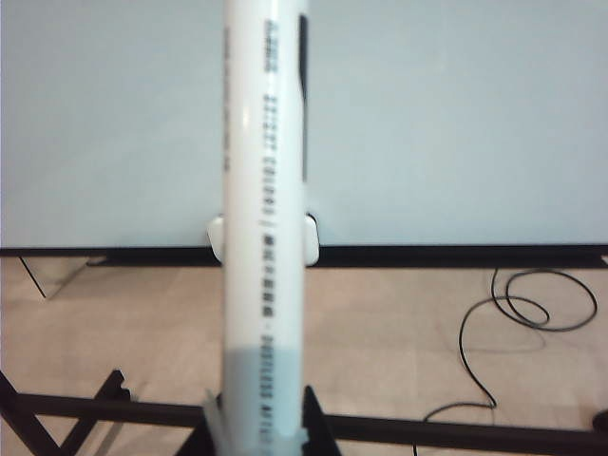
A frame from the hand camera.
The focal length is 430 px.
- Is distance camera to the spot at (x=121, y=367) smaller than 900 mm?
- nope
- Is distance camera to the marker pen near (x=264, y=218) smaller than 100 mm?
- yep
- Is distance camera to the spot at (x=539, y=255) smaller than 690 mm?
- yep
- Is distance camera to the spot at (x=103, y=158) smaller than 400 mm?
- nope
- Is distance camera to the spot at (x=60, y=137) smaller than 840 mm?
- yep
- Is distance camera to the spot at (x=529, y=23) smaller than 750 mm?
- yep
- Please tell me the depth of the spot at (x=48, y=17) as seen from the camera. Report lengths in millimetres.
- Depth: 429 mm.
